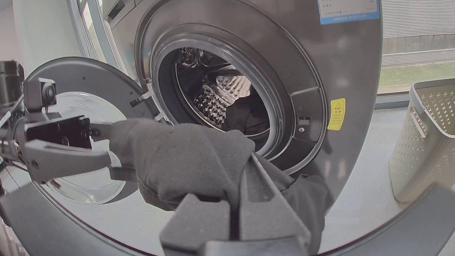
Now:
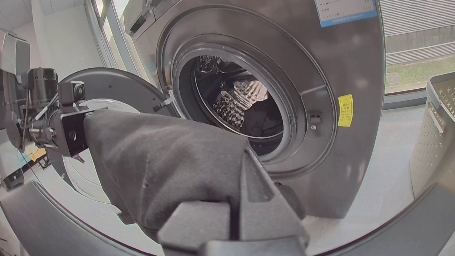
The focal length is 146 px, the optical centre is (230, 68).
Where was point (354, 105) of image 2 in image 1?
[346, 109]
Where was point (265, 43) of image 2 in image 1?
[256, 37]
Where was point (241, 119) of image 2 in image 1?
[223, 115]
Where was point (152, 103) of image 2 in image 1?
[129, 98]
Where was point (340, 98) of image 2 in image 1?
[332, 101]
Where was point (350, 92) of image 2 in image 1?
[344, 96]
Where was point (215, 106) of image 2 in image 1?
[196, 100]
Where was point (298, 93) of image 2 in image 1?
[288, 94]
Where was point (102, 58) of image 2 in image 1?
[80, 46]
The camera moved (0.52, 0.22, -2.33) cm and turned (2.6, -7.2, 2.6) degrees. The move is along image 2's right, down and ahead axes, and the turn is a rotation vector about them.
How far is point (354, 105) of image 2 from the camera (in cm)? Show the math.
Same point in image 1: (346, 109)
Lens distortion: too large to triangulate
Estimated depth ≈ 15.8 cm
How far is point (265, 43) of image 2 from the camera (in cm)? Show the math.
Same point in image 1: (256, 37)
Lens distortion: small
Corrected for the turn = (256, 37) rotated by (-2.6, 7.2, -2.6) degrees = (274, 41)
Disparity in x = 274 − 265 = 9 px, too small to triangulate
Estimated depth ≈ 20.4 cm
